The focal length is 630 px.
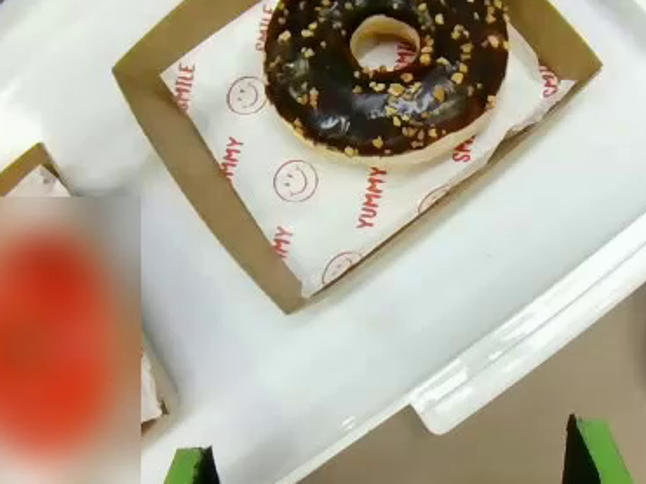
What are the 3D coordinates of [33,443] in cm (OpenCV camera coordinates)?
(-11.9, 8.2, 23.2)

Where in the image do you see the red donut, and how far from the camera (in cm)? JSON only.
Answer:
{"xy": [40, 336], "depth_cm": 23.1}

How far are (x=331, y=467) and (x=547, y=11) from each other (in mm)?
194

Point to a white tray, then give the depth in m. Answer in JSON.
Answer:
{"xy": [599, 230], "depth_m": 0.221}

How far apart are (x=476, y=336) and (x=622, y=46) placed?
13.1cm

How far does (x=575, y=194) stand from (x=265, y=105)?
131 millimetres

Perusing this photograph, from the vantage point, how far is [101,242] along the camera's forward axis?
240 mm

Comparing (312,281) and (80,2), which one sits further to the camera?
(80,2)

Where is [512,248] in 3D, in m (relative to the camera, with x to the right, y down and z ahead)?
(0.071, 0.002, 0.229)

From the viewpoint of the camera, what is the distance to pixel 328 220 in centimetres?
24.5

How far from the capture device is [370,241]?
23.9cm

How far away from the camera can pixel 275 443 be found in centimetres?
23.7

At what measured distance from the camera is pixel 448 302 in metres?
0.231

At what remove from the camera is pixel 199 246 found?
10.25 inches

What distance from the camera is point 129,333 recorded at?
232mm

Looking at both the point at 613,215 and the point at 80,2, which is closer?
the point at 613,215

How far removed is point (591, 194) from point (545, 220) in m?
0.021

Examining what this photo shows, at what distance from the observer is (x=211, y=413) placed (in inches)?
9.68

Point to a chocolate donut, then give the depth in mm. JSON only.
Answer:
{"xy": [385, 49], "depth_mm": 237}

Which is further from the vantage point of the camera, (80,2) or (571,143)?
(80,2)
